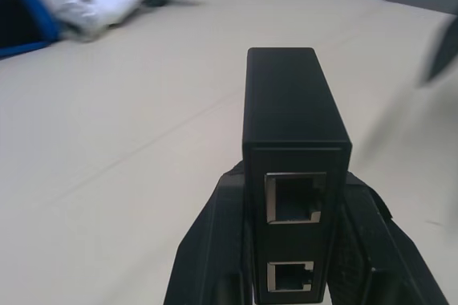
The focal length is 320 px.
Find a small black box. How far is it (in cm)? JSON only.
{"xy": [297, 144], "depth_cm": 6.1}
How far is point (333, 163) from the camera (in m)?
0.062
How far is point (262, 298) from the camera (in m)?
0.083
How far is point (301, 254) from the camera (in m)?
0.074
